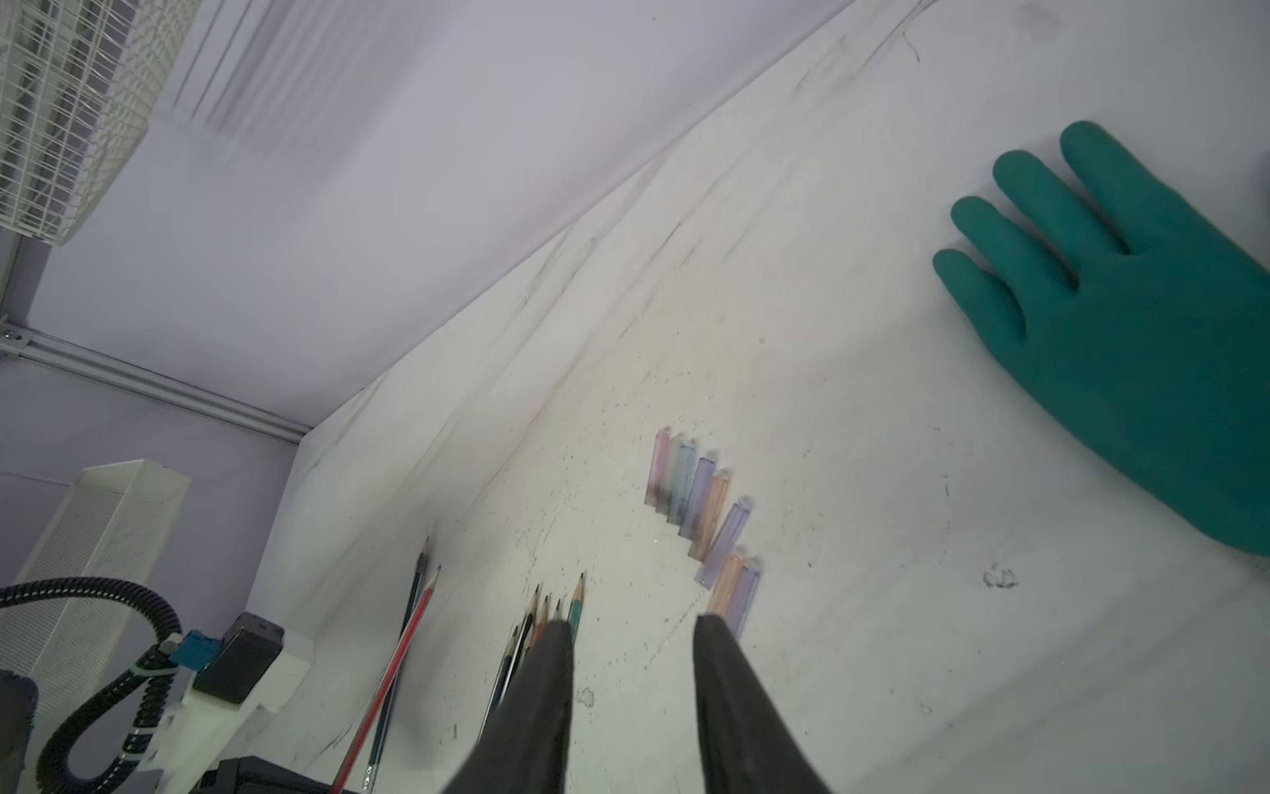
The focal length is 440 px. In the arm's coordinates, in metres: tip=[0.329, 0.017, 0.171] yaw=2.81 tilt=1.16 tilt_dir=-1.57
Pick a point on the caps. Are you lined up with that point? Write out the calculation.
Caps: at (700, 509)
Where the gripper would land, going straight down: (838, 675)
Offset right in the picture ~ -0.057 m
Offset up in the picture ~ 0.081 m
Picture right, in the arm's axes = (cos(yaw), sin(yaw)) = (cos(2.81), sin(2.81)) = (-0.946, 0.326)
Picture up, in the arm's axes = (-sin(yaw), cos(yaw)) = (-0.326, -0.946)
Move = offset right * picture right + offset up * picture up = -0.057 * (-0.946, 0.326) + 0.081 * (-0.326, -0.946) = (0.028, -0.095) m
New position = tip + move = (0.329, 0.017) + (0.028, -0.095) = (0.357, -0.078) m
Distance to move = sqrt(0.028**2 + (-0.095)**2) = 0.099 m
Lined up (within 0.02 m)? 0.099 >= 0.02, so no
